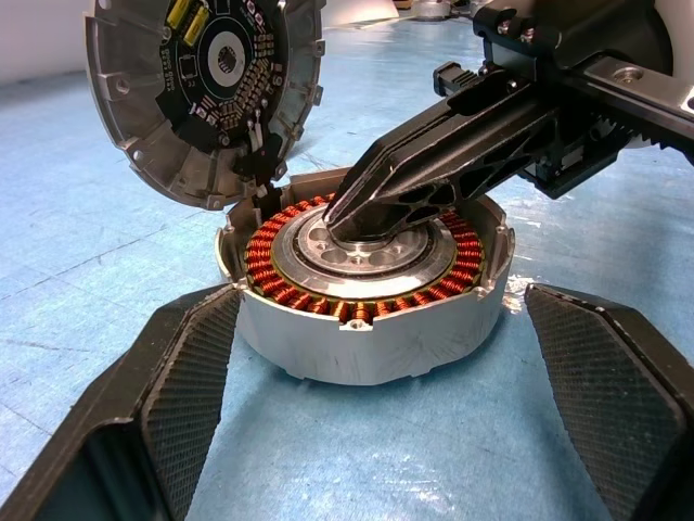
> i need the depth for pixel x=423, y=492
10.0 centimetres
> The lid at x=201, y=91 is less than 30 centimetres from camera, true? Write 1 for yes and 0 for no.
1
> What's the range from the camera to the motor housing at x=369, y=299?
11.8 centimetres
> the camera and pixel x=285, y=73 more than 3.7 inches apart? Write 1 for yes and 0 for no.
1
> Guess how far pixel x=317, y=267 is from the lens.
12.9 centimetres
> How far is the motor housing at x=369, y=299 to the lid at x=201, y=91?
7.9 centimetres
